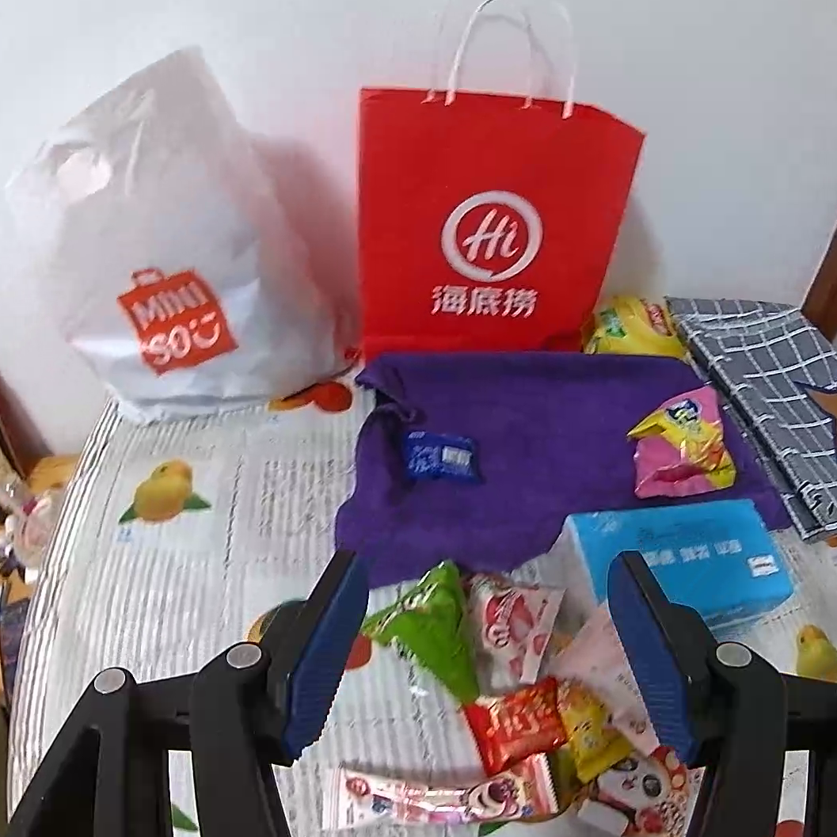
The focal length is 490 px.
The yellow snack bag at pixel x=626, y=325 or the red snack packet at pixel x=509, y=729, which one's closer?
the red snack packet
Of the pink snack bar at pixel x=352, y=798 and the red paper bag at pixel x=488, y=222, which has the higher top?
the red paper bag
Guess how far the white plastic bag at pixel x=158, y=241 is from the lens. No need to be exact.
0.27 m
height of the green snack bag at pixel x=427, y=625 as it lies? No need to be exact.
0.06 m
